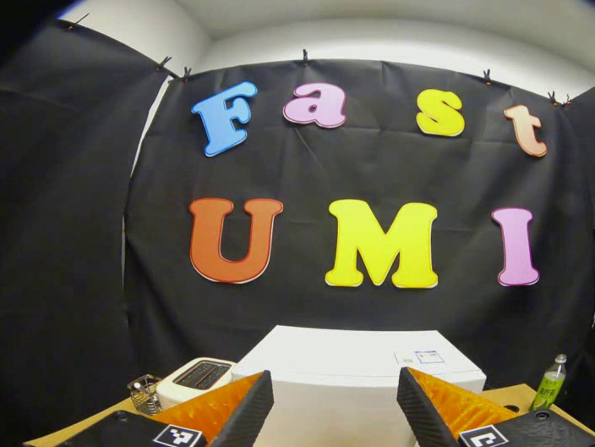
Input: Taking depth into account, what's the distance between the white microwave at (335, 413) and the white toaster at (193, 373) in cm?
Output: It's about 30.1 cm.
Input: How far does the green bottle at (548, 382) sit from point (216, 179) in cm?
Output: About 110.4 cm apart.
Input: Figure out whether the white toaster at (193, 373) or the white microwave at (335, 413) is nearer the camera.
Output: The white microwave is closest.
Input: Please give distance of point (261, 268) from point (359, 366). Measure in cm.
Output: roughly 47.0 cm
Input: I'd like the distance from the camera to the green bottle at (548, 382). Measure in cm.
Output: Depth: 27.9 cm.
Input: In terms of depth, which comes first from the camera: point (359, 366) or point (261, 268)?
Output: point (359, 366)
